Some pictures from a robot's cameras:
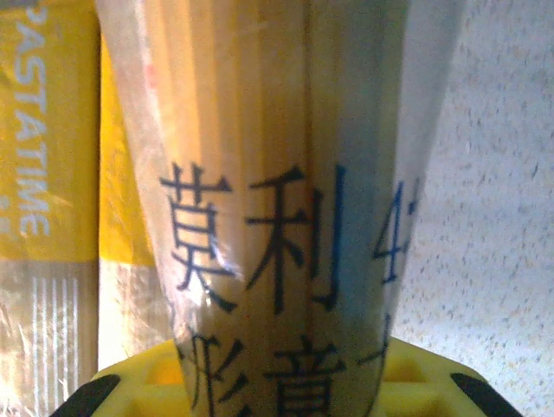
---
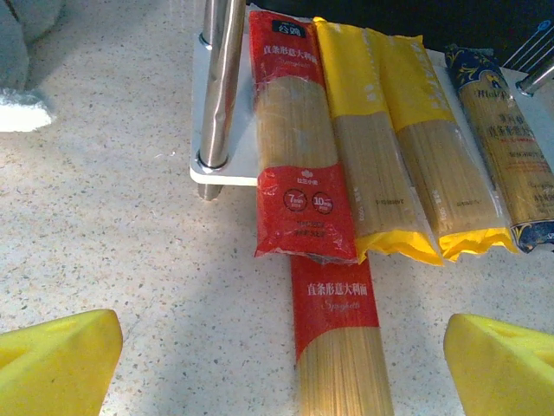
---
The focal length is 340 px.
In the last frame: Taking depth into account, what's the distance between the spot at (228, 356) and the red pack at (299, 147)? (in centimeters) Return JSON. {"estimate_cm": 19.8}
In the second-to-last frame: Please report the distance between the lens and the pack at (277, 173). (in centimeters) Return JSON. {"estimate_cm": 4.9}
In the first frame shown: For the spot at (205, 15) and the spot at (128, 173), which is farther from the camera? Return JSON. {"estimate": "spot at (128, 173)"}
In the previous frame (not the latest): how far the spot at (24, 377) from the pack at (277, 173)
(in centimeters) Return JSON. {"estimate_cm": 24.8}
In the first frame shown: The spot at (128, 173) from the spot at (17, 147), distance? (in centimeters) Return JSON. {"estimate_cm": 6.2}
